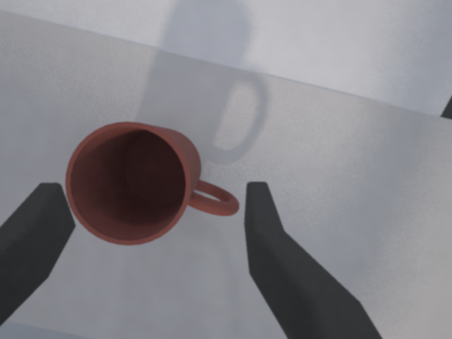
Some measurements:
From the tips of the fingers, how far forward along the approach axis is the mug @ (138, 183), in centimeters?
13.9 cm
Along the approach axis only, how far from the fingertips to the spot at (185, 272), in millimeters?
99 mm
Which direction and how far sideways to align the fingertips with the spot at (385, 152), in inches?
right: 7.2 in
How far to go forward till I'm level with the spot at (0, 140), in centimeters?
16.3 cm
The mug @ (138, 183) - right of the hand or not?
no
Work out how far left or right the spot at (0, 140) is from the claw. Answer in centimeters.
left: 18.1 cm
